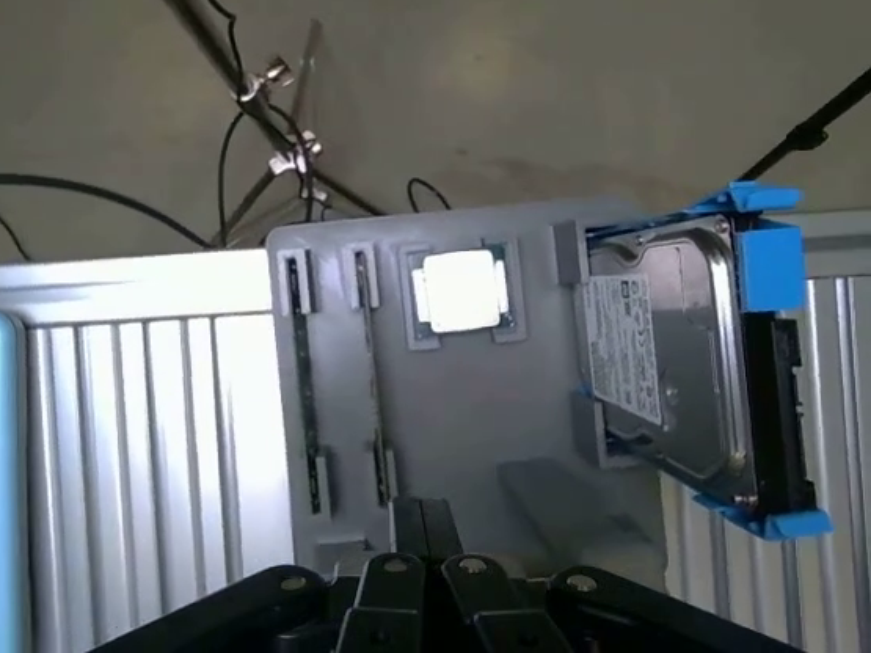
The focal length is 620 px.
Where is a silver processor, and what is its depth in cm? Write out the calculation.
Location: (460, 292)
Edge pixels: (456, 251), (465, 331)
Apparent span = sqrt((465 - 456)**2 + (331 - 251)**2) = 81 px
True span ~ 4.3 cm
Depth = focal length * true span / apparent span = 620 * 4.3 / 81 = 32.9 cm
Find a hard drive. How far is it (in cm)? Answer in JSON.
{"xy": [659, 371], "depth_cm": 24.4}
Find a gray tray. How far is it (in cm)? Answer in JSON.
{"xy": [495, 418], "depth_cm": 34.5}
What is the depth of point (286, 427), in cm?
34.7
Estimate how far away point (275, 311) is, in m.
0.347
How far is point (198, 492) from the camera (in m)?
0.354
